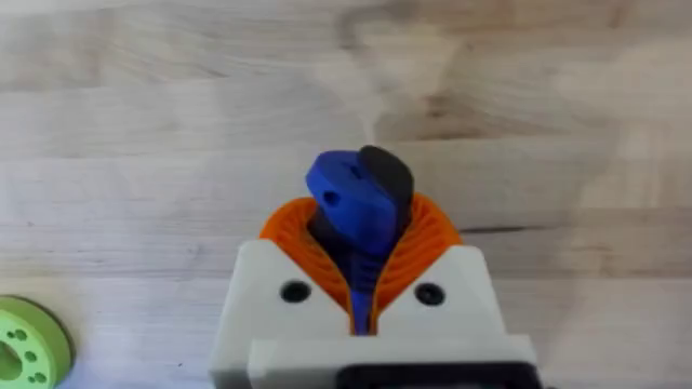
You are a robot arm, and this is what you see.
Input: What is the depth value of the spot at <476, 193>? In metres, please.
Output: 0.237m
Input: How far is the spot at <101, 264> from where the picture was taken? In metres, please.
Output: 0.286m
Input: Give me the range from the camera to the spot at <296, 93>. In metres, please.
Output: 0.239m
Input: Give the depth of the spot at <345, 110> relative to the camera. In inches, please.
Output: 9.3in
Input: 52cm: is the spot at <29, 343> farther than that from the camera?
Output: nope
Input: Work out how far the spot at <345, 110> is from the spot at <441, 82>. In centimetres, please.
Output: 5.8cm
